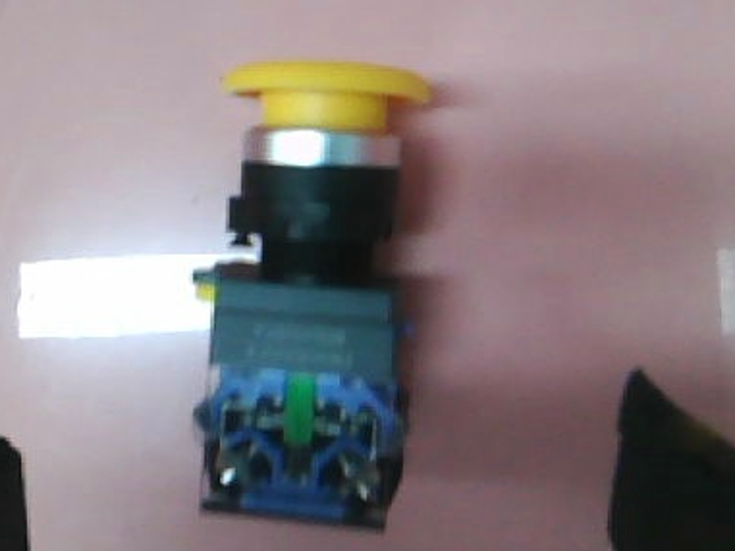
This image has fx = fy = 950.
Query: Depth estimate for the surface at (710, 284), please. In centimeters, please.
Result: 19.8 cm
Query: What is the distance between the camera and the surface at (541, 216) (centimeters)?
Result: 19.9 cm
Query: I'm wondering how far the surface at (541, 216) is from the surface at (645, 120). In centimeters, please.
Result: 2.9 cm
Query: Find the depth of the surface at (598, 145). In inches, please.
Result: 7.8 in
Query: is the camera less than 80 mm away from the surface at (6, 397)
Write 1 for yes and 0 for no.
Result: 0
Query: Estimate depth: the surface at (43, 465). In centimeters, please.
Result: 20.2 cm
